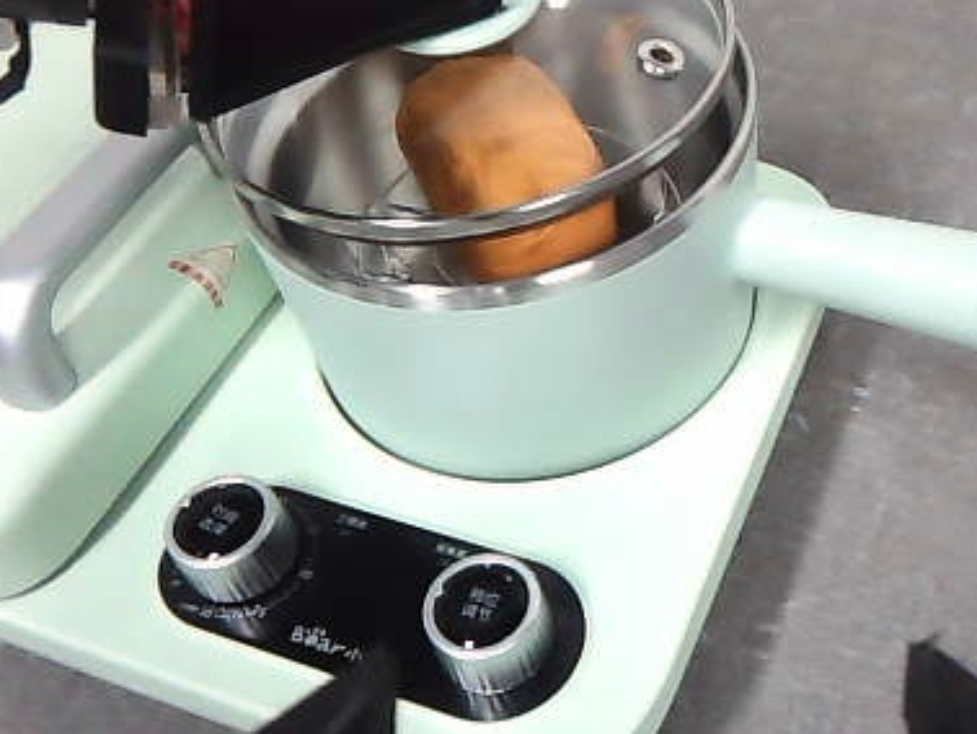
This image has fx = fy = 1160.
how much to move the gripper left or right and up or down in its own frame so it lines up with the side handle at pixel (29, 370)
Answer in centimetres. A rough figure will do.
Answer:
18 to the left / 4 down
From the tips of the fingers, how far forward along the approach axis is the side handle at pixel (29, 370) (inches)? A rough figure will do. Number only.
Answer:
9
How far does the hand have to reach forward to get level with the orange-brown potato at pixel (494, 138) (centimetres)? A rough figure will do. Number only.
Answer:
24
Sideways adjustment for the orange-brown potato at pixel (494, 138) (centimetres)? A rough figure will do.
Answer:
4 to the left
